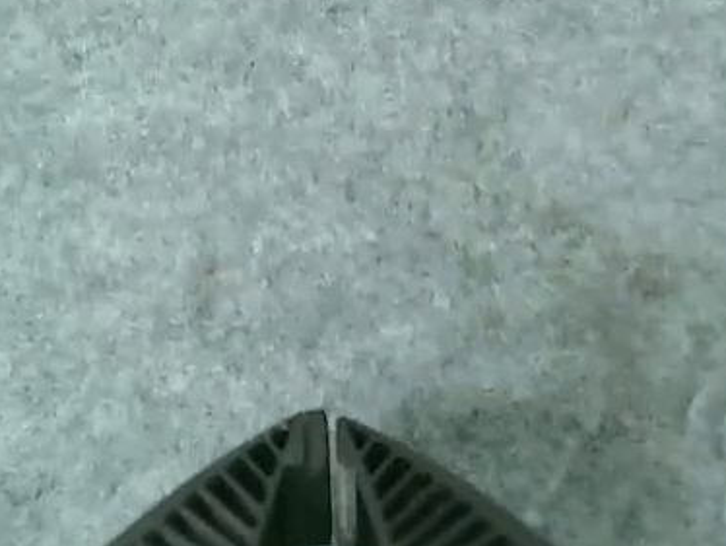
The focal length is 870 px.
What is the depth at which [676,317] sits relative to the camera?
0.196 metres

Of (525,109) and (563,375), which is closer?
(563,375)

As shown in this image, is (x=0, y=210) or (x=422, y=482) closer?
(x=422, y=482)

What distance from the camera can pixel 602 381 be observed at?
18.8 cm

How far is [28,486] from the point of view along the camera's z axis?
0.590ft

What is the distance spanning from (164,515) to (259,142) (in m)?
0.132

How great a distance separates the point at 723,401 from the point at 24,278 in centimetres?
15.8

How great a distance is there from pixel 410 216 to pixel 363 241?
13 mm

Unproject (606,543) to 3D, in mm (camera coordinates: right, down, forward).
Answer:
(48, 53, 172)

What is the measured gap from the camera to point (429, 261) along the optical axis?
8.03 inches

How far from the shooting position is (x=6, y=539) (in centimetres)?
17.5

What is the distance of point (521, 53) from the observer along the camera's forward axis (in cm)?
23.6

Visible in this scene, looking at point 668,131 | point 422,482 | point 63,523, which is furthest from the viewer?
point 668,131

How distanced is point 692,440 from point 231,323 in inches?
4.02

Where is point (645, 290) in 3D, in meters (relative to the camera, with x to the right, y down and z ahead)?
(0.064, 0.004, 0.199)

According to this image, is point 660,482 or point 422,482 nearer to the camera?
point 422,482

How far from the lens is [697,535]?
0.172 m

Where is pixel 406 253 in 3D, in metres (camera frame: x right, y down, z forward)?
(0.010, -0.005, 0.205)

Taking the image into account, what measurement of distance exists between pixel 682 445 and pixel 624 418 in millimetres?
13

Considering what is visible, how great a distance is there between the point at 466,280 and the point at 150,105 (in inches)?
3.74

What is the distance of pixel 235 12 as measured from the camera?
24.5cm

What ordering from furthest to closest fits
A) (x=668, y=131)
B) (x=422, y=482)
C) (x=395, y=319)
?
(x=668, y=131) → (x=395, y=319) → (x=422, y=482)

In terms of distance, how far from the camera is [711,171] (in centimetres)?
21.5
